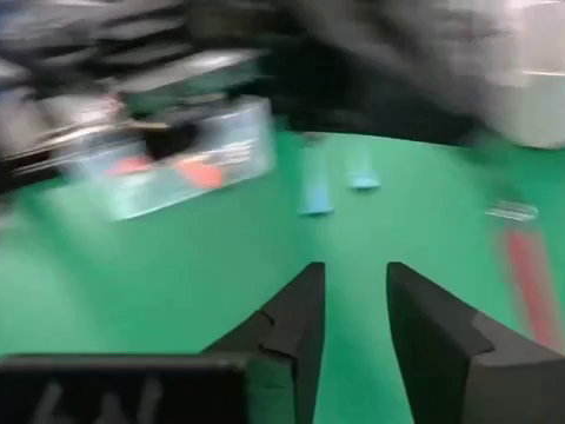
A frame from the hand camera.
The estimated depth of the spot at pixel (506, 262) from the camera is 0.28 meters.
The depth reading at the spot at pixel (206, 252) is 0.36 meters.
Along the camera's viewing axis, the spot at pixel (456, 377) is 0.06 meters out.
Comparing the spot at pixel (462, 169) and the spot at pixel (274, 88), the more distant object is the spot at pixel (462, 169).
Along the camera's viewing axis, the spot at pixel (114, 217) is 0.44 meters out.
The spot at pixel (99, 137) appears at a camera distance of 0.40 meters.
